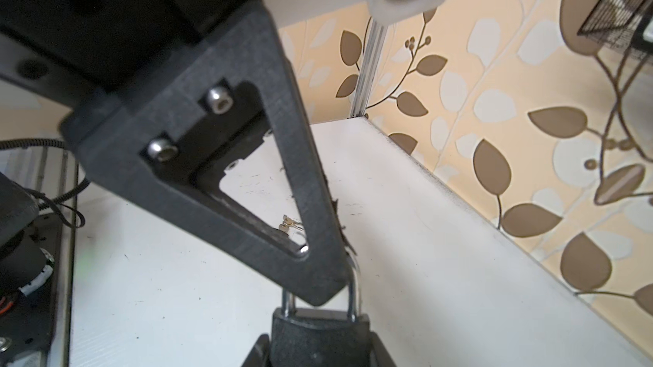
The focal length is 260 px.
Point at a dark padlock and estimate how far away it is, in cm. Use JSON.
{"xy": [319, 366], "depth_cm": 7.8}
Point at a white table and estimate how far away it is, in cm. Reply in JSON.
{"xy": [439, 295], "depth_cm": 41.9}
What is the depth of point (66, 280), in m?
0.337
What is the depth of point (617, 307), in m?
0.445
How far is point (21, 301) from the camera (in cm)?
30.3
